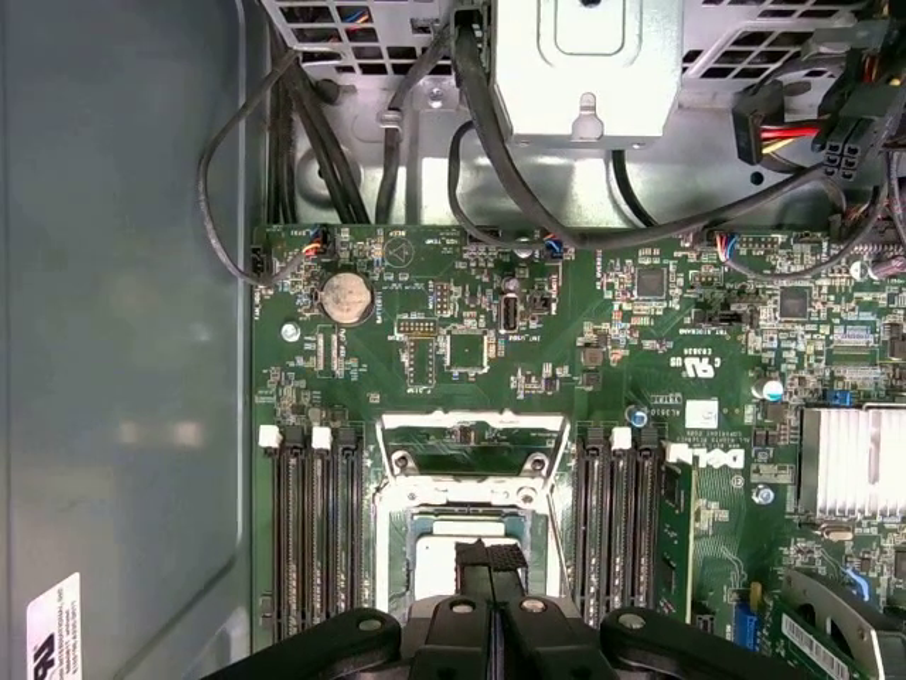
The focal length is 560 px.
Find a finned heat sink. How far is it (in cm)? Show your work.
Pixel: (857, 461)
Edges: (852, 408), (852, 514)
Span in pixels = 514 − 408 = 106 px
Actual span ≈ 4.2 cm
Depth = focal length × actual span ÷ span in pixels = 560 × 4.2 ÷ 106 = 22.2 cm
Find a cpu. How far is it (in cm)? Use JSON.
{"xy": [438, 560], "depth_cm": 22.3}
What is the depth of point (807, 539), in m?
0.23
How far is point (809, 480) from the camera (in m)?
0.22
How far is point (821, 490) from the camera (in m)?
0.22
